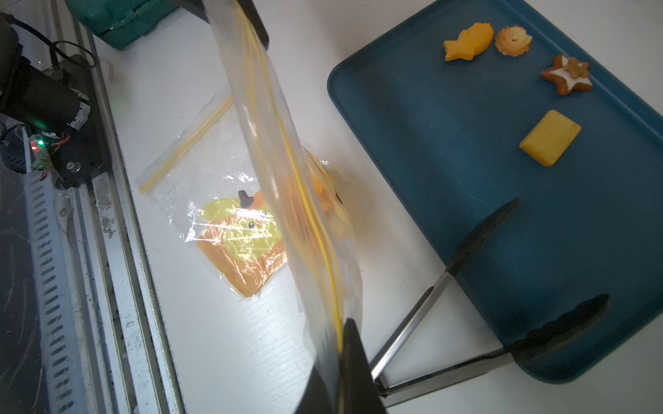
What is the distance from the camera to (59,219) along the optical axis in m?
0.297

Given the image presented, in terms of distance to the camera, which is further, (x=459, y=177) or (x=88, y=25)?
(x=88, y=25)

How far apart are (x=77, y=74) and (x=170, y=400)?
0.441 metres

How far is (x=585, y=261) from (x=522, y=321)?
0.272 ft

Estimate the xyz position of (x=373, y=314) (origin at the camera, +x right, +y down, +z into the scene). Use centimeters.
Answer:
(3.7, 10.5, 23.5)

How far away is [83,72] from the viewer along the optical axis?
34.8 centimetres

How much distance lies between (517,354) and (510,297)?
45mm

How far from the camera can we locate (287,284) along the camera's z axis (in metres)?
0.252

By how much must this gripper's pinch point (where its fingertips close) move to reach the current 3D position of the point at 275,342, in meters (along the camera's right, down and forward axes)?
(-0.063, 0.083, 0.144)

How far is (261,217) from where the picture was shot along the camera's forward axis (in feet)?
0.895

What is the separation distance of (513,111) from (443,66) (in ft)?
0.311

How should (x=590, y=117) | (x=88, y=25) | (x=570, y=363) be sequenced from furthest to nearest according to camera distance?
1. (x=88, y=25)
2. (x=590, y=117)
3. (x=570, y=363)

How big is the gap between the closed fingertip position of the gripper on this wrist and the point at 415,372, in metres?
0.175

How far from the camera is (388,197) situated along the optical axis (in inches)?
10.28

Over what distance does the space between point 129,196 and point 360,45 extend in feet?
1.172

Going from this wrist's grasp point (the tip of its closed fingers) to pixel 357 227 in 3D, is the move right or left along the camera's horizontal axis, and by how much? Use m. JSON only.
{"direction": "right", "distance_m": 0.023}

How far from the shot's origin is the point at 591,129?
0.826 ft

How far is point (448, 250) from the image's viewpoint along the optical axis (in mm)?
237

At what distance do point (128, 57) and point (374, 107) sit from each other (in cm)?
39.2

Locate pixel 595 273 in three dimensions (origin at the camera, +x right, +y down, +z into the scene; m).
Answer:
(0.245, 0.062, 0.219)

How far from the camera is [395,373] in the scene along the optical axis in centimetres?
22.1

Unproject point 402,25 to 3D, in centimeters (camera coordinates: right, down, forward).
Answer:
(8.7, -21.8, 30.6)

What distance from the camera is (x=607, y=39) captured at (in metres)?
0.281

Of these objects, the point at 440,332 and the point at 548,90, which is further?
the point at 548,90

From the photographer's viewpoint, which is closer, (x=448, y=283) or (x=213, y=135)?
(x=448, y=283)

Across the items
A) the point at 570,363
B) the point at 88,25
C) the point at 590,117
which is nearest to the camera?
the point at 570,363

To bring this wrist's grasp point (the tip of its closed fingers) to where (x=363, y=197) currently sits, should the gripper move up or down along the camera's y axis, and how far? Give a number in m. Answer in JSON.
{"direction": "up", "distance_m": 0.056}
